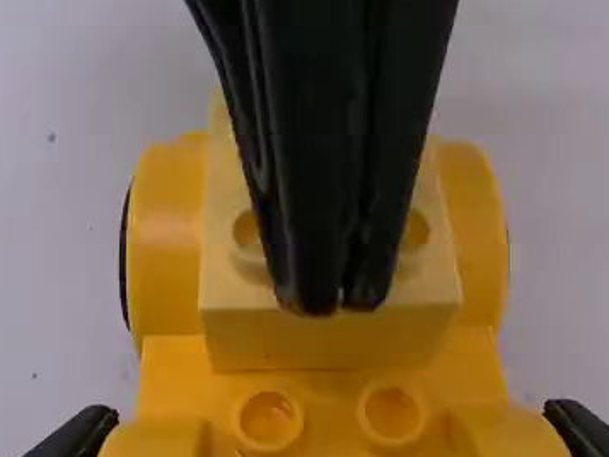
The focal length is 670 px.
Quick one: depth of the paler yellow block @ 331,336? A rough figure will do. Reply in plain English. In camera coordinates, the paler yellow block @ 331,336 has a depth of 0.09 m.
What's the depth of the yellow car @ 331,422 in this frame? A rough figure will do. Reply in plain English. Measured from the camera, the yellow car @ 331,422 is 0.09 m away.
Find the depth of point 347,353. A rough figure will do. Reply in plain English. The range from the camera to point 347,353 is 0.09 m.
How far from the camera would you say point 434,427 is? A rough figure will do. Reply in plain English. Point 434,427 has a depth from the camera of 0.09 m.
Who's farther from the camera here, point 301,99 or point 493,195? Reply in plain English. Of point 301,99 and point 493,195, the camera is farther from point 493,195.
